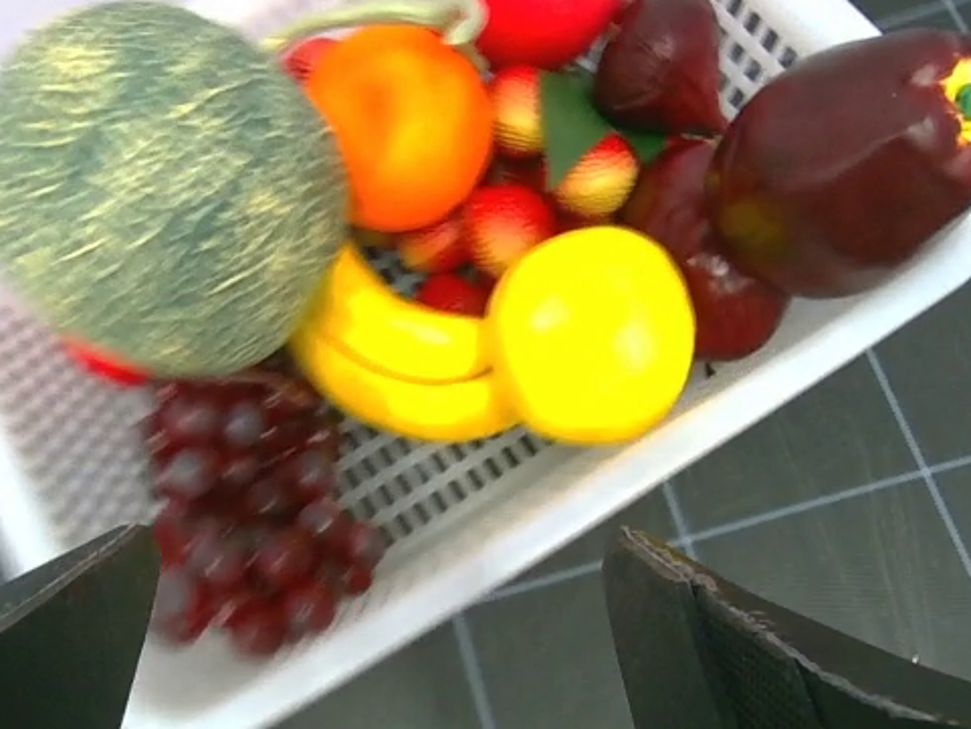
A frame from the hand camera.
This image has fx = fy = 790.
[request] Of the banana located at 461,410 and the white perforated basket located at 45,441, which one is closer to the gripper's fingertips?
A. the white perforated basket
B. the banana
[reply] B.
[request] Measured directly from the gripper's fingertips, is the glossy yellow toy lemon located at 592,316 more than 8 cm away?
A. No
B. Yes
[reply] B.
